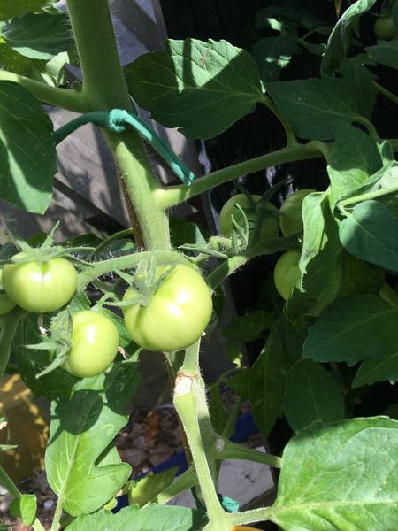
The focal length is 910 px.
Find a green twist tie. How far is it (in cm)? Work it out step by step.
Location: (119, 126)
Opposite edges: (79, 116), (194, 174)
Size in pixels = √((194 - 79)² + (174 - 116)²) = 129 px
True size ≈ 7.1 cm
Depth = focal length × true size / size in pixels = 910 × 7.1 / 129 = 50.1 cm
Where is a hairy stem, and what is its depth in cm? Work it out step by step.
Location: (199, 432)
Opposite edges: (187, 349), (217, 529)
Size in pixels = √((217 - 187)² + (529 - 349)²) = 182 px
True size ≈ 10.1 cm
Depth = focal length × true size / size in pixels = 910 × 10.1 / 182 = 50.5 cm
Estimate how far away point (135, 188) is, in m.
0.523
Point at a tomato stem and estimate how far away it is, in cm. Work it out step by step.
Location: (234, 173)
Opposite edges: (156, 200), (317, 145)
Size in pixels = √((317 - 156)² + (200 - 145)²) = 170 px
True size ≈ 10.0 cm
Depth = focal length × true size / size in pixels = 910 × 10.0 / 170 = 53.5 cm
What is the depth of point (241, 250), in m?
0.534
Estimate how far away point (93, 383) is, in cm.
58.7
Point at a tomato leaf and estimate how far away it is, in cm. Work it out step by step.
Location: (142, 519)
Opposite edges: (66, 528), (204, 518)
Size in pixels = √((204 - 66)² + (528 - 518)²) = 138 px
True size ≈ 7.8 cm
Depth = focal length × true size / size in pixels = 910 × 7.8 / 138 = 51.4 cm
